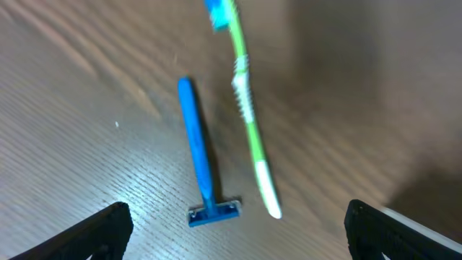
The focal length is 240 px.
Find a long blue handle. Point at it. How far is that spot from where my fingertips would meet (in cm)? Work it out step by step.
Where the fingertips would meet: pixel (230, 213), depth ≈ 9.5 cm
Long blue handle: pixel (188, 104), depth ≈ 17.7 cm
Forward = object depth − fingertip depth = 17.7 − 9.5 = 8.2 cm
Right of the fingertips ≈ -3.2 cm
Down from the fingertips ≈ -5.4 cm
Total distance = √(forward² + right² + down²) = √(8.2² + (-3.2)² + (-5.4)²) = 10.3 cm
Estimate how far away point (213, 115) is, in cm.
19.0
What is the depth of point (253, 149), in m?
0.185
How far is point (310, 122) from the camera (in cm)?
19.6
